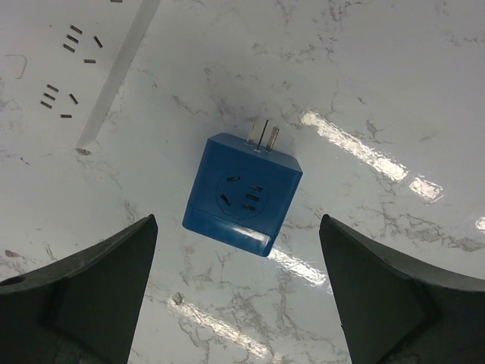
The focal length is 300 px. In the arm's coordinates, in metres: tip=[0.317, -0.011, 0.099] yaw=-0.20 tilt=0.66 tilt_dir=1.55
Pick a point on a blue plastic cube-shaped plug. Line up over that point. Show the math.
Blue plastic cube-shaped plug: at (242, 193)
Spot straight below the gripper: (244, 207)
Offset right in the image ≈ -0.001 m
Offset up in the image ≈ 0.008 m
Image right, in the arm's axes = (cos(yaw), sin(yaw)) = (cos(-0.20), sin(-0.20)) = (0.980, -0.199)
Image up, in the arm's axes = (-sin(yaw), cos(yaw)) = (0.199, 0.980)
Move = offset right * image right + offset up * image up = -0.001 * (0.980, -0.199) + 0.008 * (0.199, 0.980) = (0.001, 0.008) m
Goal = tip + move = (0.317, -0.011) + (0.001, 0.008) = (0.318, -0.003) m
Length of the move = sqrt(0.001^2 + 0.008^2) = 0.008 m
Lined up before moving (within 0.02 m)? 0.008 < 0.02, so yes
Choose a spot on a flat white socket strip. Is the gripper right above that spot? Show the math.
Flat white socket strip: at (45, 68)
Spot straight below the gripper: (244, 207)
Offset right in the image ≈ -0.134 m
Offset up in the image ≈ 0.085 m
Image right, in the arm's axes = (cos(yaw), sin(yaw)) = (cos(-0.20), sin(-0.20)) = (0.980, -0.199)
Image up, in the arm's axes = (-sin(yaw), cos(yaw)) = (0.199, 0.980)
Move = offset right * image right + offset up * image up = -0.134 * (0.980, -0.199) + 0.085 * (0.199, 0.980) = (-0.114, 0.110) m
Goal = tip + move = (0.317, -0.011) + (-0.114, 0.110) = (0.203, 0.099) m
Length of the move = sqrt((-0.114)^2 + 0.110^2) = 0.158 m
Lined up (within 0.02 m)? 0.158 >= 0.02, so no
